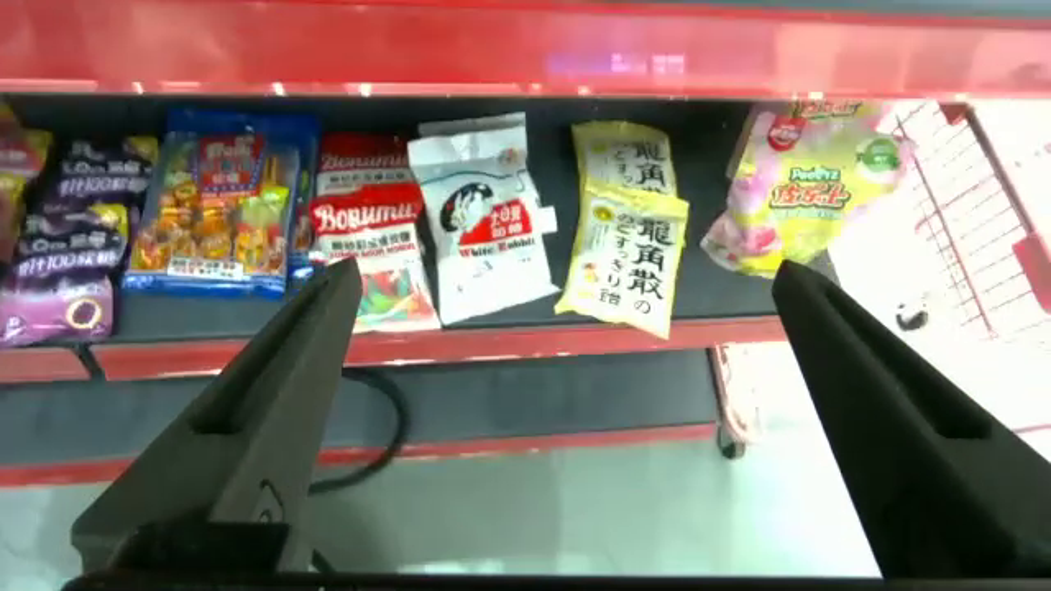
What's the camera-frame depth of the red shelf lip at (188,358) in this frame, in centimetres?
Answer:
56.4 centimetres.
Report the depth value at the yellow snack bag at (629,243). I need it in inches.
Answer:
25.2 inches.
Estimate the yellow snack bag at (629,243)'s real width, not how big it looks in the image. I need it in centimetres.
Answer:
12.2 centimetres.
